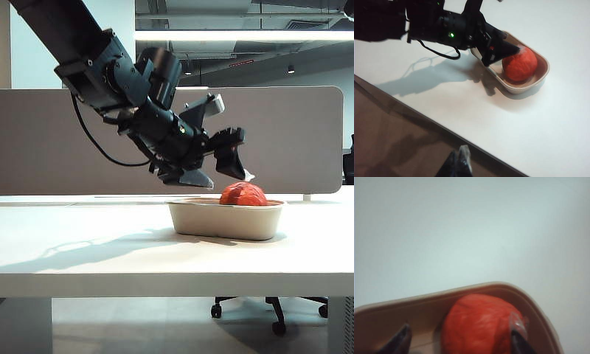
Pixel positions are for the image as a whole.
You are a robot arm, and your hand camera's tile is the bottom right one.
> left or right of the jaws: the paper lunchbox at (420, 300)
Left, I think.
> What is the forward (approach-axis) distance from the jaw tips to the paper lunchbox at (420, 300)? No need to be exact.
Roughly 50 mm ahead of the tips.
